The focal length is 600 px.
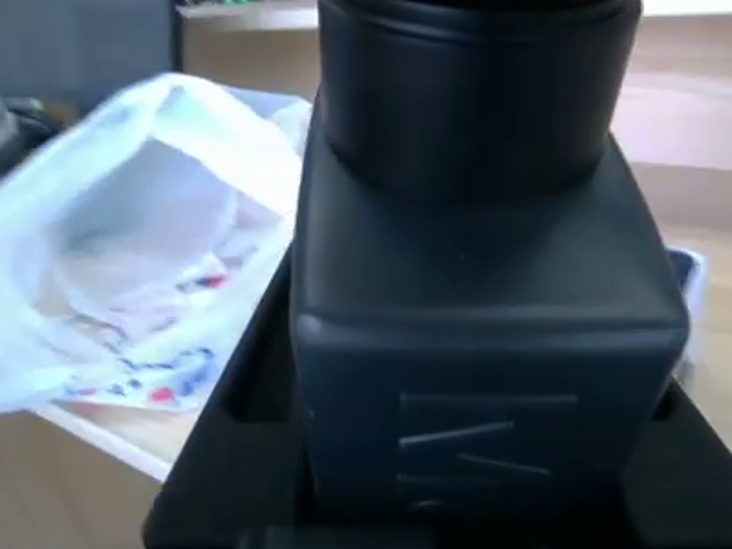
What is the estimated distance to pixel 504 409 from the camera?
0.061 metres

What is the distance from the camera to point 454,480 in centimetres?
7.0

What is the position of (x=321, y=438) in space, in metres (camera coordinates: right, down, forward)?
(-0.005, 0.018, 0.066)

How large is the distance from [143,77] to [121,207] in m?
0.153

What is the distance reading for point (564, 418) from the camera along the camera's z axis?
0.204 feet

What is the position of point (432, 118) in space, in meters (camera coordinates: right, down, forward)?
(0.007, -0.016, 0.060)

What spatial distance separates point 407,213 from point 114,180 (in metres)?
0.549

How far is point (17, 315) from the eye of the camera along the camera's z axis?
0.451 metres

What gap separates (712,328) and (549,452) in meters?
0.366

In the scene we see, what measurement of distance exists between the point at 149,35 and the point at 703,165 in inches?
22.61

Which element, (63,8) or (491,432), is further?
(63,8)

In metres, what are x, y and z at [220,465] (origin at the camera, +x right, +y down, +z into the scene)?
(-0.018, 0.024, 0.076)

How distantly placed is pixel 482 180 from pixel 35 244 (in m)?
0.556

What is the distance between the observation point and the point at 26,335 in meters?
0.426

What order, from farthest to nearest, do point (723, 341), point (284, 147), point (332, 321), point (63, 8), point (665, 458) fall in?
point (63, 8) → point (284, 147) → point (723, 341) → point (665, 458) → point (332, 321)

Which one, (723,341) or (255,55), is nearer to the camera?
(723,341)

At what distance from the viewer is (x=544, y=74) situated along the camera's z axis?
0.186 ft

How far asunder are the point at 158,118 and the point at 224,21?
236 mm

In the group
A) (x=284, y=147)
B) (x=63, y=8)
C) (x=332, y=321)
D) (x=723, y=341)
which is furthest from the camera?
(x=63, y=8)

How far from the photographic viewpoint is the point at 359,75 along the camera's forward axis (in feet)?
0.202

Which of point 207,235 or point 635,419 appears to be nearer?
point 635,419

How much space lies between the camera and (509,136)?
0.060 m

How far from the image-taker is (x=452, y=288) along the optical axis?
58 millimetres
